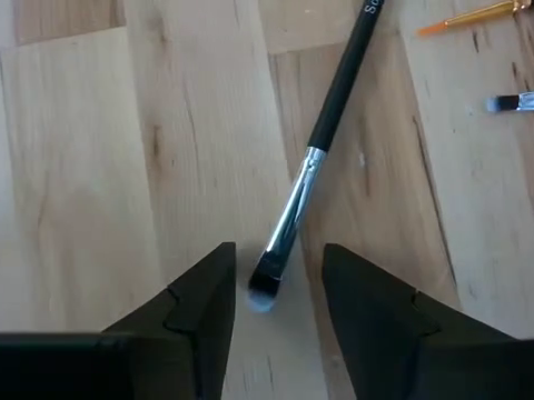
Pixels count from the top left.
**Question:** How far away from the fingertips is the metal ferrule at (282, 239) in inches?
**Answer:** 0.4 inches.

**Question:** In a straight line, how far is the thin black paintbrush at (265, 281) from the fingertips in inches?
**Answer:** 0.4 inches.

